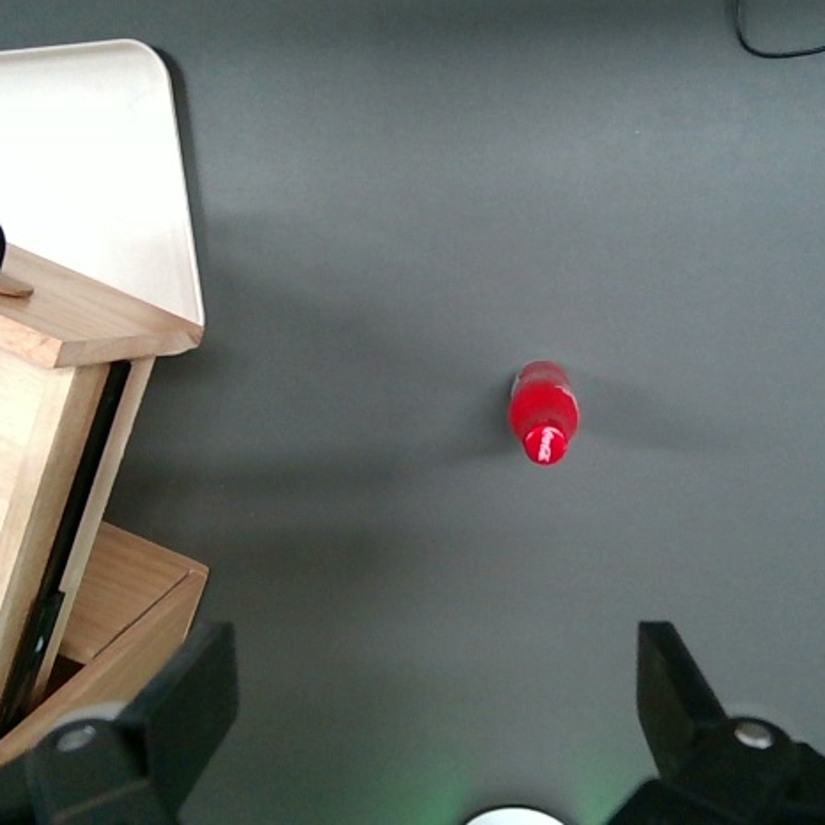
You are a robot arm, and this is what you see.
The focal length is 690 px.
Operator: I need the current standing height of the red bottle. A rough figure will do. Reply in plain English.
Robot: It's 192 mm tall.
